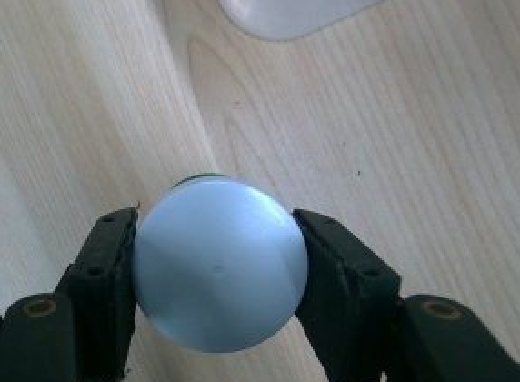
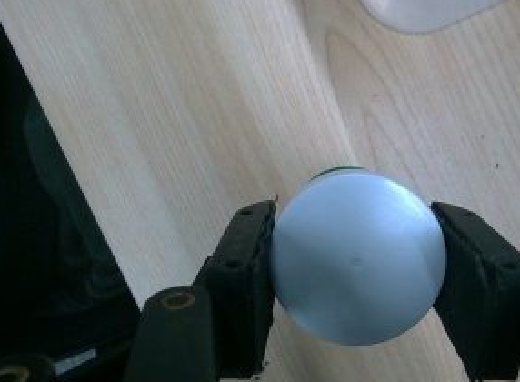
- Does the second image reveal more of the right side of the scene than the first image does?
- No
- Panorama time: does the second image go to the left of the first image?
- Yes
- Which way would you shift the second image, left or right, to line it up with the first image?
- Left
